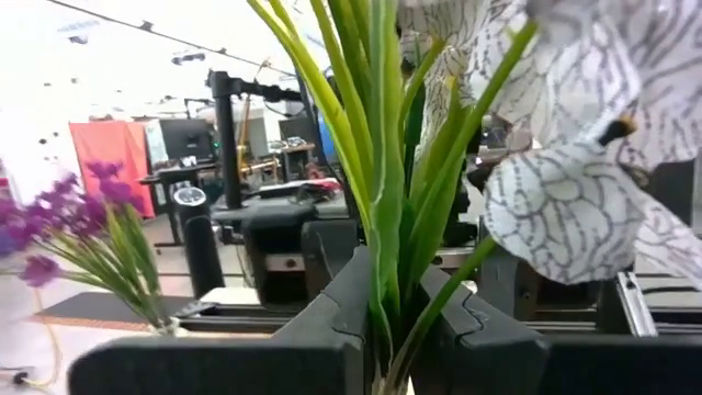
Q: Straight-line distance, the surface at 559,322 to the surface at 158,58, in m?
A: I'd say 5.21 meters.
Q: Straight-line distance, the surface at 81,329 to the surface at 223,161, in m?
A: I'd say 2.46 meters.
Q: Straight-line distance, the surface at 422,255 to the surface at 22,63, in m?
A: I'd say 5.78 meters.
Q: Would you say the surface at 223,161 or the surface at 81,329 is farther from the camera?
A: The surface at 81,329 is farther.
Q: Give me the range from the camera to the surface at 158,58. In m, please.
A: 4.46 meters.
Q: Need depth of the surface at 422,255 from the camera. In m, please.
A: Close to 0.08 meters.
